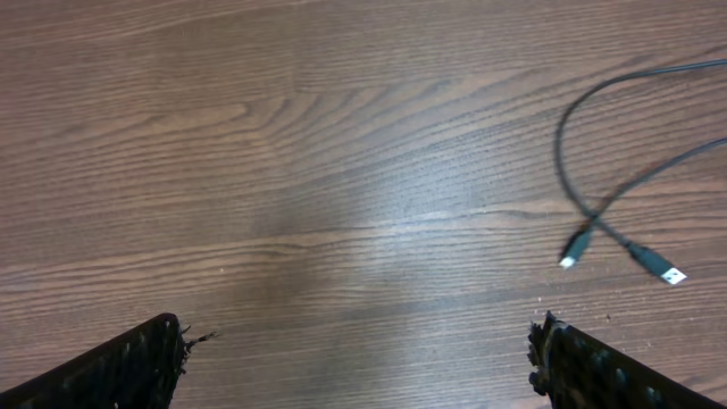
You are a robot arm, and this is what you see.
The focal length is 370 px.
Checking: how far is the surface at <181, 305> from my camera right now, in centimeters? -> The depth is 31.4 cm.
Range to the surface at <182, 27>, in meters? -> Depth: 0.339 m.
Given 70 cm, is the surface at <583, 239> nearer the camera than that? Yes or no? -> Yes
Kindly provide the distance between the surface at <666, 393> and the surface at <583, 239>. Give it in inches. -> About 11.6 in apart.
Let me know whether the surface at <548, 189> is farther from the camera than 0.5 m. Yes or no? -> No
